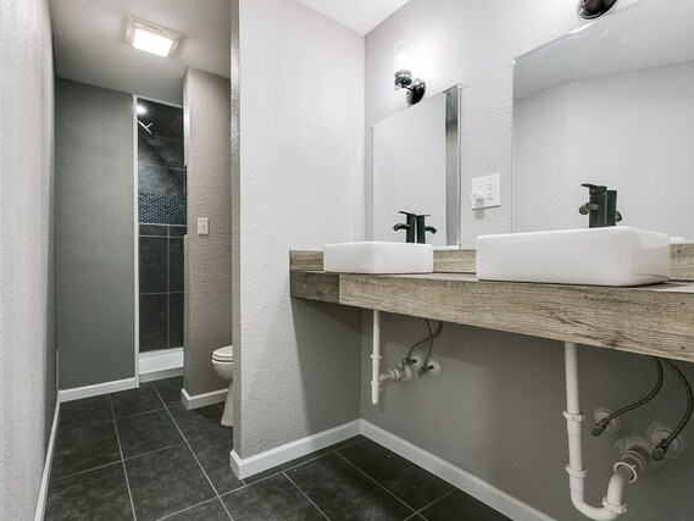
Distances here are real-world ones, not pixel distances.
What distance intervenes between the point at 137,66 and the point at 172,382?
238cm

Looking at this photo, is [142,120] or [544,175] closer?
[544,175]

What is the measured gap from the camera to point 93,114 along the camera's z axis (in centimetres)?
267

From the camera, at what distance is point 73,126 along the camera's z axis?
8.51ft

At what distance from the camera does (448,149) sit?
1.64m

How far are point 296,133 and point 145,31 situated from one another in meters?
1.11

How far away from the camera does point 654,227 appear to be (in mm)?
1060

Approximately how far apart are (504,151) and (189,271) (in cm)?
206

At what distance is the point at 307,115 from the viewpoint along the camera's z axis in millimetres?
1887

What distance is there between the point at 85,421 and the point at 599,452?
2730 millimetres

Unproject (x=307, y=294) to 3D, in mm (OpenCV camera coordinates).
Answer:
(-182, 161, 1693)

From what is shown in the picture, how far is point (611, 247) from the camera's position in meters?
0.73

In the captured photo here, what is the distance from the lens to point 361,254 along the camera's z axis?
4.53 ft

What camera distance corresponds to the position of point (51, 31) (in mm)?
2073

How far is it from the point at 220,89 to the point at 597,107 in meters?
2.36

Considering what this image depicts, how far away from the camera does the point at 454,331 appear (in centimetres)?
160

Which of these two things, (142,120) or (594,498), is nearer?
(594,498)

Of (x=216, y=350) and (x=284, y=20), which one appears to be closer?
(x=284, y=20)

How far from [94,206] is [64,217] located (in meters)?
0.20

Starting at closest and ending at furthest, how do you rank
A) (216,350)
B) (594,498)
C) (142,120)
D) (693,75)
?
(693,75) → (594,498) → (216,350) → (142,120)

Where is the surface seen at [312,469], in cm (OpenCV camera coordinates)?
(-16, 102, 175)

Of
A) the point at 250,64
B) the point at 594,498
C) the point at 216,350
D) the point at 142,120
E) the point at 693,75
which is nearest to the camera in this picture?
the point at 693,75

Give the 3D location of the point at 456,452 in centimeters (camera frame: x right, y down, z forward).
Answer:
(50, 86, 160)
